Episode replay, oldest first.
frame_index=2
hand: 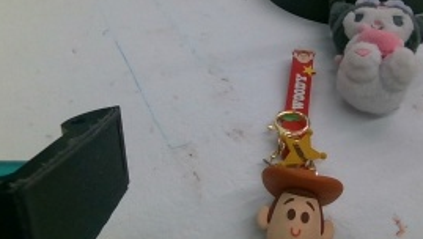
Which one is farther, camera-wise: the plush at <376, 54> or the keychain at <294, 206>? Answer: plush
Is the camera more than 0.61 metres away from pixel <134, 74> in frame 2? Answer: nope
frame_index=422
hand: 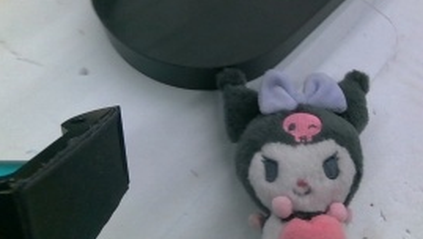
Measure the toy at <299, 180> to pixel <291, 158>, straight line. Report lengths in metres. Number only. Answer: 0.011
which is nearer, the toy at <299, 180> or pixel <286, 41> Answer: toy at <299, 180>
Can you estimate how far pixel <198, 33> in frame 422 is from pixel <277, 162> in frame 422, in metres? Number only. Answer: 0.125
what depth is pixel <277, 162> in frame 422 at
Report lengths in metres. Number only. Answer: 0.160
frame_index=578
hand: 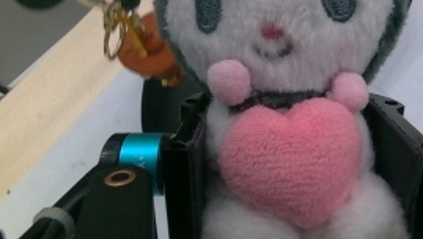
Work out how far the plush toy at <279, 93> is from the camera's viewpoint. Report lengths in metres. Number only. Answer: 0.060
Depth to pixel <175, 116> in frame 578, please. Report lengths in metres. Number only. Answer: 0.311
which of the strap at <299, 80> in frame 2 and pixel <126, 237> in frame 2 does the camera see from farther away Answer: strap at <299, 80> in frame 2
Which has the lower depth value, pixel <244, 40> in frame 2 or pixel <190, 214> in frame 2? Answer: pixel <190, 214> in frame 2
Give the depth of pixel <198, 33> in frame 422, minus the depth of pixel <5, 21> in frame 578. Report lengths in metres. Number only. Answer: -0.906
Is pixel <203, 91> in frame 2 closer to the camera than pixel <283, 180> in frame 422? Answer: nope
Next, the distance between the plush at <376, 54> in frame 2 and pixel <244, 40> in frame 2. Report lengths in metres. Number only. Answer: 0.125
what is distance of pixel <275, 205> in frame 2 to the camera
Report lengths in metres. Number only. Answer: 0.162
